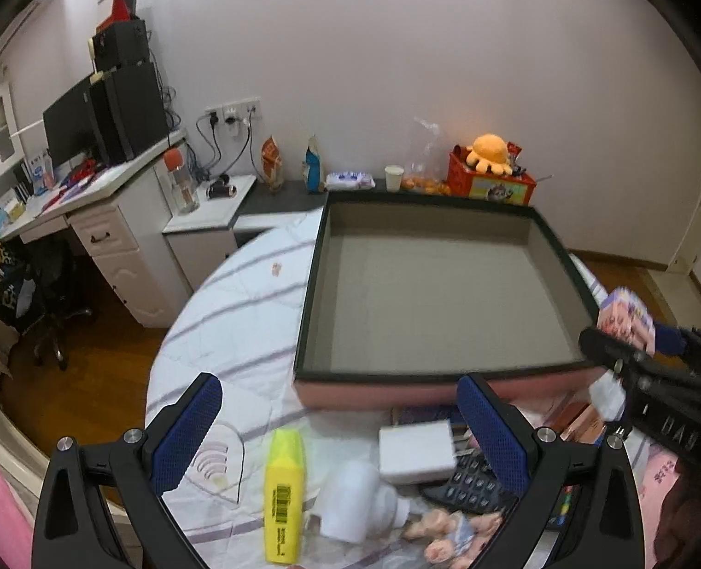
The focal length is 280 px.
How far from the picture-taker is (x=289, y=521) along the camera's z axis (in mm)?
132

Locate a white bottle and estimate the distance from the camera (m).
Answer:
(354, 506), 0.119 m

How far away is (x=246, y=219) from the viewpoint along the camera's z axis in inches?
37.44

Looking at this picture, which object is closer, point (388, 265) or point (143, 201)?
point (388, 265)

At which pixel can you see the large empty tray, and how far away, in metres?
[440, 376], 0.166 metres

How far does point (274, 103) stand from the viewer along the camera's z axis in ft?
3.011

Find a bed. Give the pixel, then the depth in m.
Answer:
(233, 321), 0.260 m

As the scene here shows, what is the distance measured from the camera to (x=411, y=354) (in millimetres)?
234

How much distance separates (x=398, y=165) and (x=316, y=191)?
36.5cm

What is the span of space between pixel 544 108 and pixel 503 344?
1246 mm

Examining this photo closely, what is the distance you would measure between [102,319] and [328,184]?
1.400 metres

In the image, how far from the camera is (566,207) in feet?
3.877

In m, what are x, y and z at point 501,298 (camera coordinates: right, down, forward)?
(0.163, 0.014, 0.277)

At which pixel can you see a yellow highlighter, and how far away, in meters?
(283, 494), 0.145 meters

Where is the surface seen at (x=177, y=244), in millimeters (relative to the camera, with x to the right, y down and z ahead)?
(-656, -156, 933)

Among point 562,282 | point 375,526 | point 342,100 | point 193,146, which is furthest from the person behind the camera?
point 193,146

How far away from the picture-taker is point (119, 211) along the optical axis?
25.47 inches

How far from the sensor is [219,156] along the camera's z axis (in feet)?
3.451

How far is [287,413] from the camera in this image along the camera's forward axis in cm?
19.9

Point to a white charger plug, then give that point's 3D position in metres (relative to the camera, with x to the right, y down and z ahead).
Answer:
(416, 455), at (0.044, 0.108, 0.155)

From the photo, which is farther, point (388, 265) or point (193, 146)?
point (193, 146)

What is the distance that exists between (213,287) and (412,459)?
265 mm
